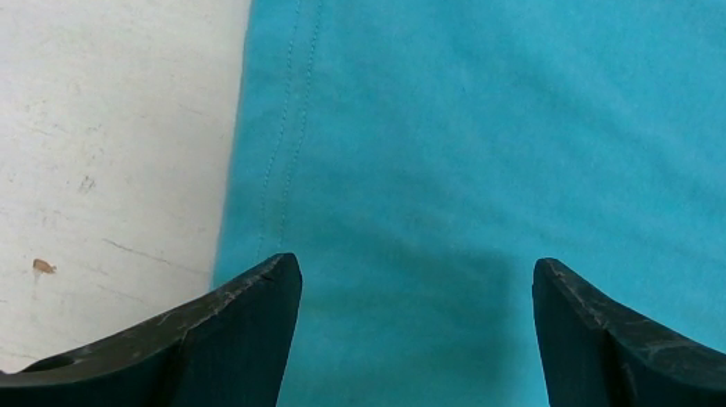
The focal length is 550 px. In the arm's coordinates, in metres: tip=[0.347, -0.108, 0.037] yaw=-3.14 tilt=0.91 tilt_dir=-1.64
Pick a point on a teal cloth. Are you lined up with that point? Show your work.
Teal cloth: at (481, 98)
Where the gripper would land if it went straight down: (409, 263)
Gap right in the image ≈ 0.022 m
Gap up in the image ≈ 0.052 m
Image right, in the arm's axes = (cos(yaw), sin(yaw)) = (cos(-3.14), sin(-3.14)) = (-1.000, -0.002)
Image up, in the arm's axes = (-sin(yaw), cos(yaw)) = (0.002, -1.000)
Move = gap right · image right + gap up · image up = 0.022 · (-1.000, -0.002) + 0.052 · (0.002, -1.000) = (-0.022, -0.052) m
Goal = tip + move = (0.347, -0.108) + (-0.022, -0.052) = (0.325, -0.160) m
Length of the move = √((-0.022)² + (-0.052)²) = 0.056 m
Lined up (within 0.02 m)? 0.056 ≥ 0.02, so no
